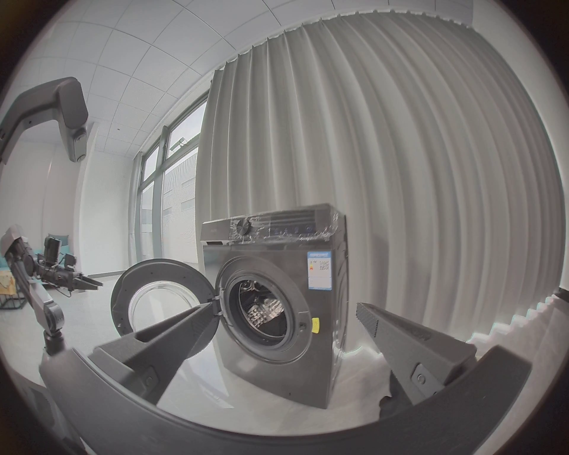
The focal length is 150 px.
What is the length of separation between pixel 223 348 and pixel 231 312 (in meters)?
0.265

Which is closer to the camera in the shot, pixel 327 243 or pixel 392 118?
pixel 327 243

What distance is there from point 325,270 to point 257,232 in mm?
246

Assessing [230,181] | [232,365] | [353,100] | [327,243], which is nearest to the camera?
[327,243]

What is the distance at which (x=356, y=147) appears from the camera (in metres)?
0.781

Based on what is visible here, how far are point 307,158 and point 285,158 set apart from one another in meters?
0.176

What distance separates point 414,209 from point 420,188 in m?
0.112

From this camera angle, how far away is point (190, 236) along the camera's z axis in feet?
5.854

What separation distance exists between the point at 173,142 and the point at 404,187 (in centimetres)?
318.0

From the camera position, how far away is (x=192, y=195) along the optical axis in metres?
1.758

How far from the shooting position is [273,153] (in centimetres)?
97.4

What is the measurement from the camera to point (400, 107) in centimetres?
59.7

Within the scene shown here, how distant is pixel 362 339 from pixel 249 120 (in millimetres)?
1718

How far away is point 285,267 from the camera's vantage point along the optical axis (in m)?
0.463

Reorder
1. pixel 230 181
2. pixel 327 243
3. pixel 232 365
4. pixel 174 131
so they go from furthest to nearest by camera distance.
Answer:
pixel 174 131 → pixel 230 181 → pixel 232 365 → pixel 327 243

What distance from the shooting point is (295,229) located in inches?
17.31

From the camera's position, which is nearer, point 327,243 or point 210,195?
point 327,243

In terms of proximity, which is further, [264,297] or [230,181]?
[230,181]

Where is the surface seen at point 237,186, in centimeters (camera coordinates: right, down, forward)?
(-34.8, -30.0, 108.7)

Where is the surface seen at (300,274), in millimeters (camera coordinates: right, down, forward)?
(46, 137, 439)

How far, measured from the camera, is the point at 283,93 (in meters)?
0.979

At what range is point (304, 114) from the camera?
34.06 inches

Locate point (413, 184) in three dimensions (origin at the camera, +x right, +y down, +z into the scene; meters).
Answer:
(0.663, -0.221, 0.637)
